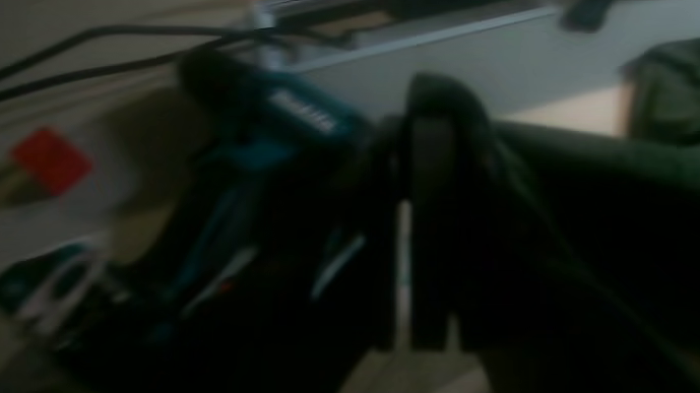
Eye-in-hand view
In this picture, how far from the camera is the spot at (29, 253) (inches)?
15.2 in
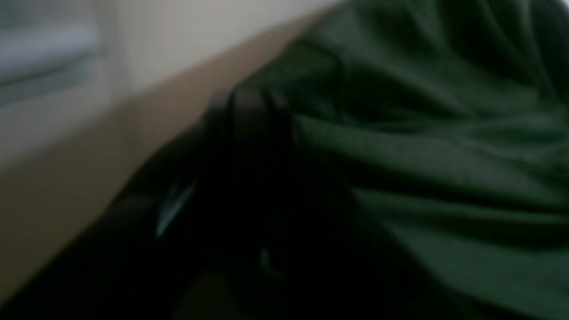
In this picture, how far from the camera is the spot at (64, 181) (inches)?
4.5 in
